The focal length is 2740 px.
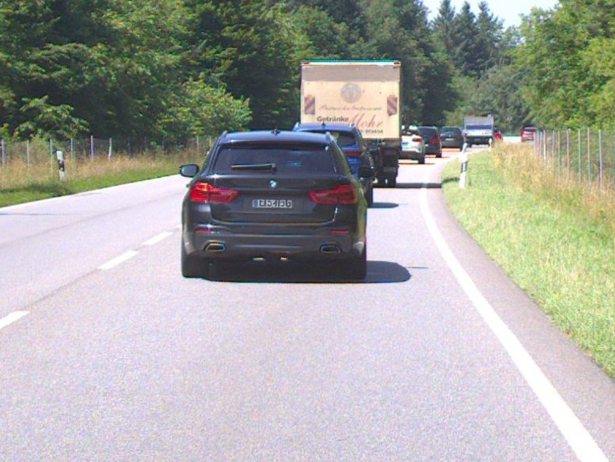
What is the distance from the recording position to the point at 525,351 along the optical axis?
1876 cm

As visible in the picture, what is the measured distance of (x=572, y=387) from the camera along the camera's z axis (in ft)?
52.8

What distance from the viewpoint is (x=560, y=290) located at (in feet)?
80.1

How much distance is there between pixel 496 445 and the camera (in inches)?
520

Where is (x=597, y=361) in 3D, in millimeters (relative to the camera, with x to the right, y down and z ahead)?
(1904, 847, 17938)

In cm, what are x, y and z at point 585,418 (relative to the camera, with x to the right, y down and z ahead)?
(146, 98, 1444)

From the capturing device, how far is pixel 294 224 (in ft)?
84.9

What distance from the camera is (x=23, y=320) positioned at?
21033 mm

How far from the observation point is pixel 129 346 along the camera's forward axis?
18814mm

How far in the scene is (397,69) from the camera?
6894 centimetres

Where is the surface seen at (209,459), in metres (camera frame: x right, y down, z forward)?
(-0.45, 1.04, 12.61)

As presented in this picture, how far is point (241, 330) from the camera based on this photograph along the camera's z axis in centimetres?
2037
